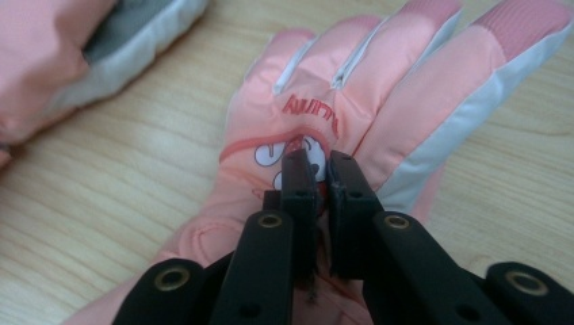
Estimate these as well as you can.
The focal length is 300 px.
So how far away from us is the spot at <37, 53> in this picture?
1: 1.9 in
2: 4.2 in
2
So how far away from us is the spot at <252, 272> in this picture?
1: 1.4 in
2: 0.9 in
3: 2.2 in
3
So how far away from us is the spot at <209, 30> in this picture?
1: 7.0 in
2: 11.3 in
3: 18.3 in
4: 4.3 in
1
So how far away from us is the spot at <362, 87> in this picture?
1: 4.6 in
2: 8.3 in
1
